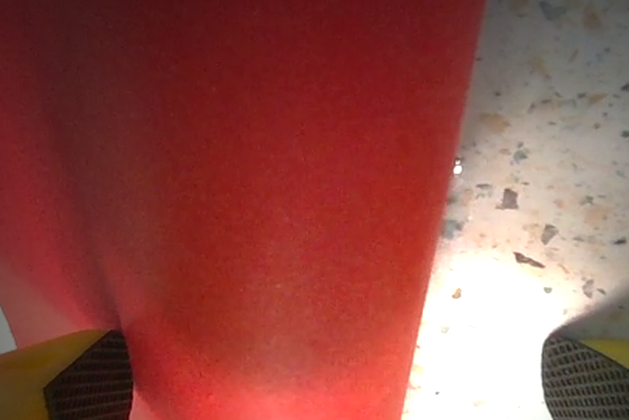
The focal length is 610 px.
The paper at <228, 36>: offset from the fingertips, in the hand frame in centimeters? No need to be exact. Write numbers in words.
left by one centimetre / up by five centimetres / forward by zero centimetres
